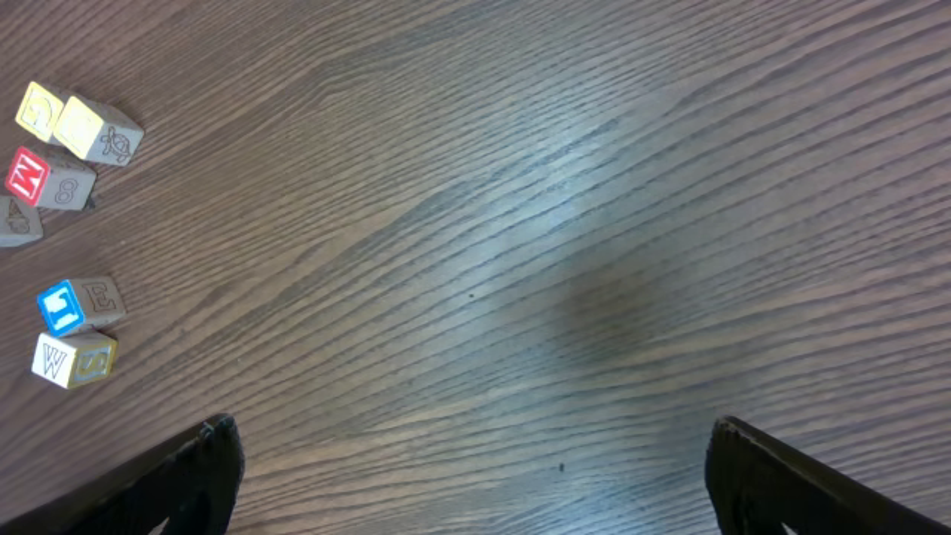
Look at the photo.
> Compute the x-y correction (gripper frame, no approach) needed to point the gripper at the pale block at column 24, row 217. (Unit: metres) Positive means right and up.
-0.316, -0.038
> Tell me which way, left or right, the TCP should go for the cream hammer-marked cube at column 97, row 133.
left
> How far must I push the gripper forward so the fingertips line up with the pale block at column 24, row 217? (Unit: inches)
9.7
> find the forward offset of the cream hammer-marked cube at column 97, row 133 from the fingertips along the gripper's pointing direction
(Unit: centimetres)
22.9
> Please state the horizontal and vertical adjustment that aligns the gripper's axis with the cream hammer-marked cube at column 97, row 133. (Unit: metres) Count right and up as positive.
-0.233, 0.023
